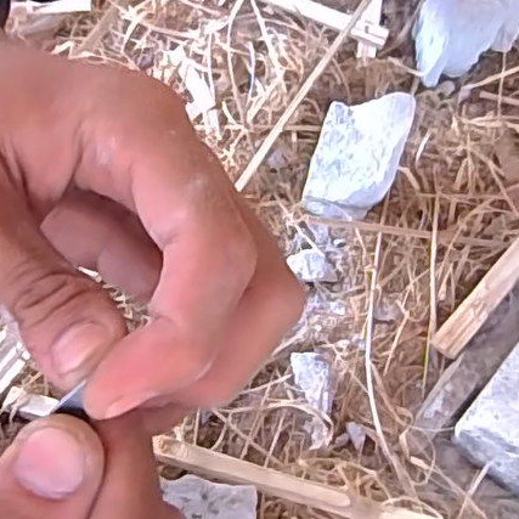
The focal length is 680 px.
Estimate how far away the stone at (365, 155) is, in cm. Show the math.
Opposite edges: (387, 94), (345, 219)
Physical size ≈ 11.8 cm
Apparent size = √((387 - 345)² + (219 - 94)²) = 132 px
Distance from the camera = focal length × physical size / apparent size = 680 × 11.8 / 132 = 60.8 cm
